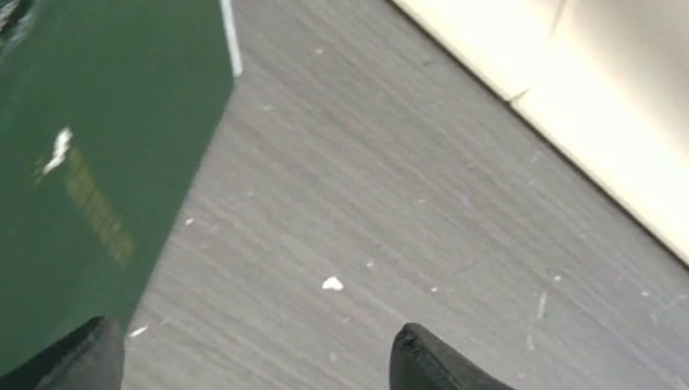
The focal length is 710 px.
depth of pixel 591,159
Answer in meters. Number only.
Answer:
0.487
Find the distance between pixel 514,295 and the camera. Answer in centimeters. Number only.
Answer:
43.8
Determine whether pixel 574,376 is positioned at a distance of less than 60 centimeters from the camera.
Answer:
yes
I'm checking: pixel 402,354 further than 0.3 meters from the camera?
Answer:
no
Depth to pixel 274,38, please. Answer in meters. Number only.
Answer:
0.388
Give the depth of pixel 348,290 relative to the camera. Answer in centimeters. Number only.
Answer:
37.1
